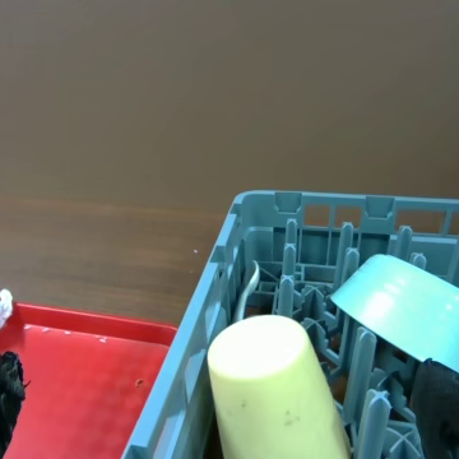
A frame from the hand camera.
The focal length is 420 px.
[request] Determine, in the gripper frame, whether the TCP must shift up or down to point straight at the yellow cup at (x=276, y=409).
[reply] Down
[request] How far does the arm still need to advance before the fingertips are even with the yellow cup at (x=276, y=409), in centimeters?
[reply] About 7.8cm
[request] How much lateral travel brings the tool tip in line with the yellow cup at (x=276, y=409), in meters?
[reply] Right by 0.029m
